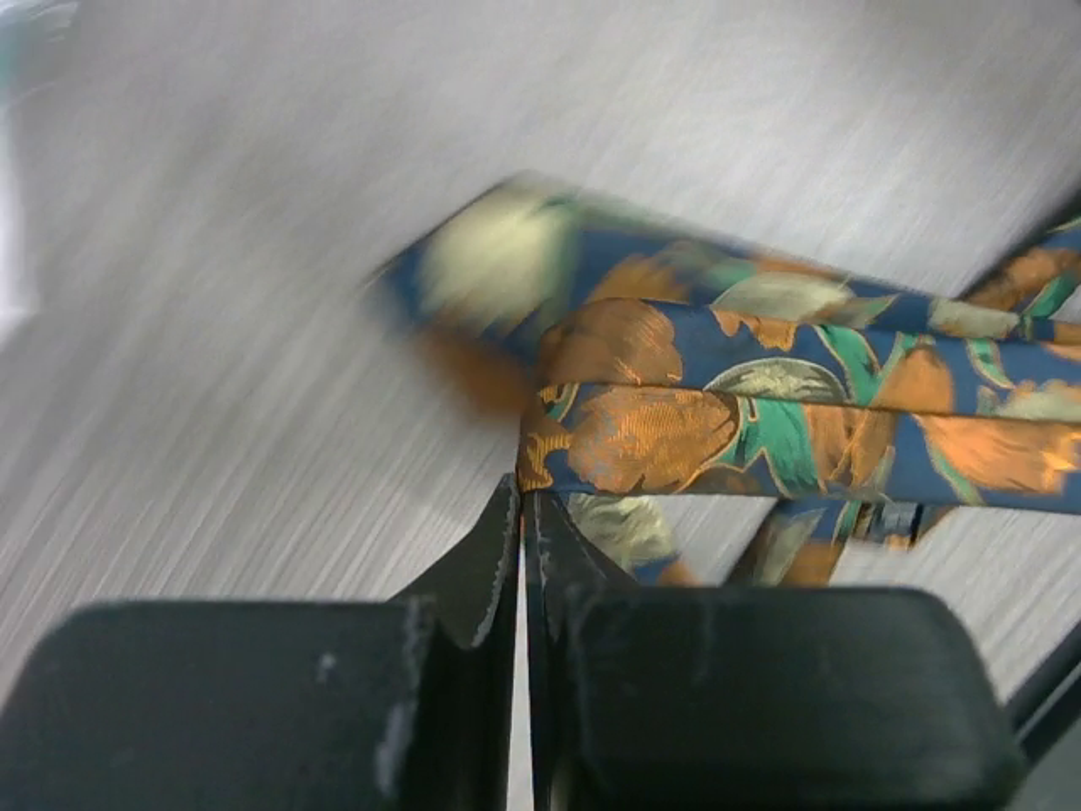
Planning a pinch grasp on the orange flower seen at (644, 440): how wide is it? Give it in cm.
2.3 cm
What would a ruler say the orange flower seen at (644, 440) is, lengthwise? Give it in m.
0.036 m
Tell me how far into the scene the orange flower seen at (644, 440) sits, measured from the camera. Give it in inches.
5.8 in
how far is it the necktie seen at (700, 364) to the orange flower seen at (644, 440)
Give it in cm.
2.3 cm
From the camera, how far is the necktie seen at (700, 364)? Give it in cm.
15.4 cm
